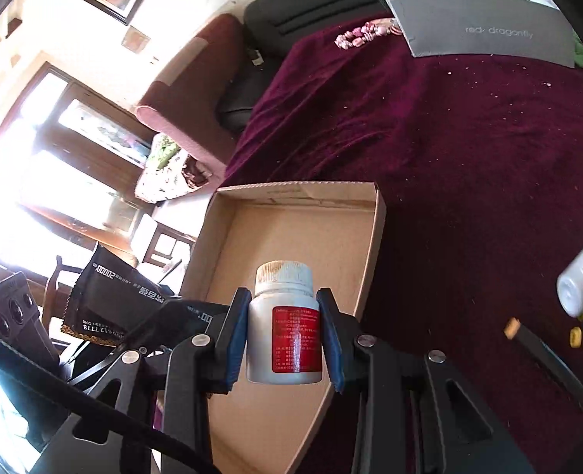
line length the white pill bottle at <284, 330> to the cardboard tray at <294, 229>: 16.1 cm
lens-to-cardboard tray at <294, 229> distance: 24.3 cm
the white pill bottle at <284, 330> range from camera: 8.8 cm
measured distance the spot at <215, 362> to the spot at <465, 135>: 25.2 cm
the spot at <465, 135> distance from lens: 16.6 cm
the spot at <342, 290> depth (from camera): 19.1 cm
